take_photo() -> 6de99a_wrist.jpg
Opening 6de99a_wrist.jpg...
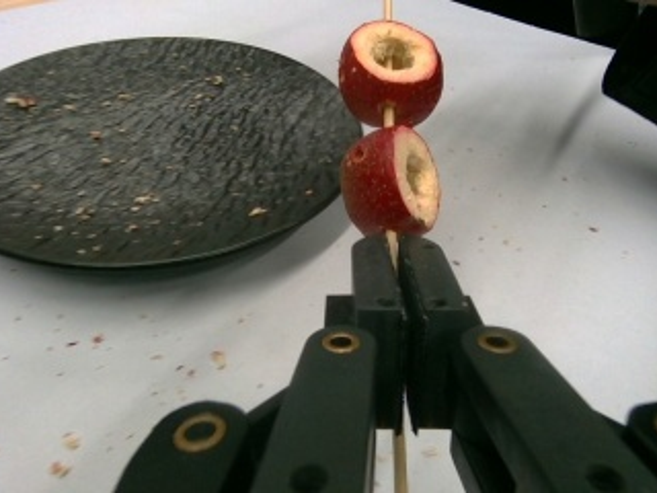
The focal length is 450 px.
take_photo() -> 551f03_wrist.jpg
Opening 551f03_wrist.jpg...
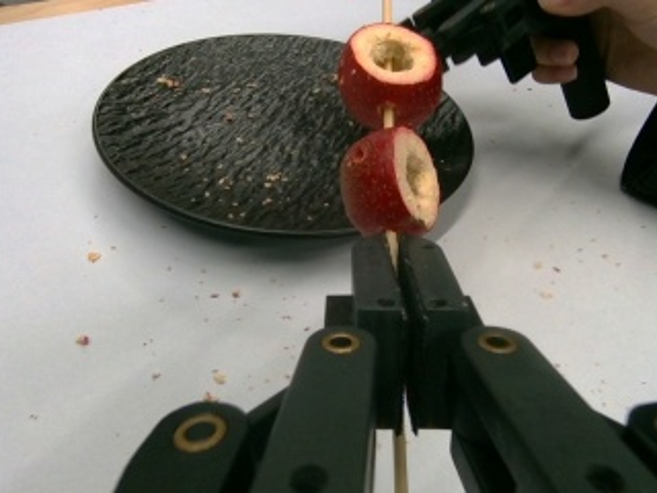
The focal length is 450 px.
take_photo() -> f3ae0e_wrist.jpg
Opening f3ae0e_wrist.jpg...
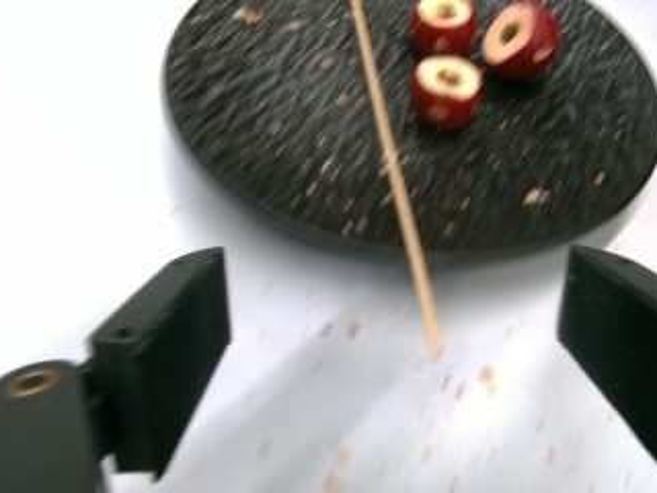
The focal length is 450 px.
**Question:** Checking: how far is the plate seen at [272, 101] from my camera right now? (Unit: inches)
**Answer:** I'd say 7.4 inches.

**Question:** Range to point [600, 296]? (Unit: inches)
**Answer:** That's 3.2 inches.

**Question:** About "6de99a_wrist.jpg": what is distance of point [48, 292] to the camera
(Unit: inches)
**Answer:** Roughly 7.2 inches from the viewpoint.

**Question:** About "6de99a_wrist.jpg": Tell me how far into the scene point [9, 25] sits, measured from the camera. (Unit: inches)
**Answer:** Maybe 13.6 inches.

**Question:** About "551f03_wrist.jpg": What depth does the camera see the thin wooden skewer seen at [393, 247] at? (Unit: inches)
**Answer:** It's about 3.9 inches away.

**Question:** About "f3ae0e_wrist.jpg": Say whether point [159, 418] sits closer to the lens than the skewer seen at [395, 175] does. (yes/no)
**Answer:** yes

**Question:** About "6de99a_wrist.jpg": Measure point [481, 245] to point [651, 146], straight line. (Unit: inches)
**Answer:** I get 7.5 inches.

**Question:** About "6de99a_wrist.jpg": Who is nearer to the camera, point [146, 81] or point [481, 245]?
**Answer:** point [481, 245]

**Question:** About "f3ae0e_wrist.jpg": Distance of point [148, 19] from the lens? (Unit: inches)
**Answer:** I'd estimate 9.4 inches.

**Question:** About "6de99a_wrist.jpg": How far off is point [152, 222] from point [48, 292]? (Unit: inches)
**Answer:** I get 1.9 inches.

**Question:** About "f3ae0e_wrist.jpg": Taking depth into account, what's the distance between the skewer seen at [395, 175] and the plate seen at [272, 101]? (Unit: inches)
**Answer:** I'd say 2.5 inches.

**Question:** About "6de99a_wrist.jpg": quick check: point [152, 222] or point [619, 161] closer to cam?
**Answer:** Point [152, 222] sits closer.

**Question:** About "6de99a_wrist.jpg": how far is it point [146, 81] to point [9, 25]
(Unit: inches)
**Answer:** My estimate is 6.2 inches.

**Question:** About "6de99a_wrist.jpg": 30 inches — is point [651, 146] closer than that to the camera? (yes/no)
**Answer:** yes

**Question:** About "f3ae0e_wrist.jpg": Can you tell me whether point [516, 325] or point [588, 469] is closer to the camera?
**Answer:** It's point [588, 469].

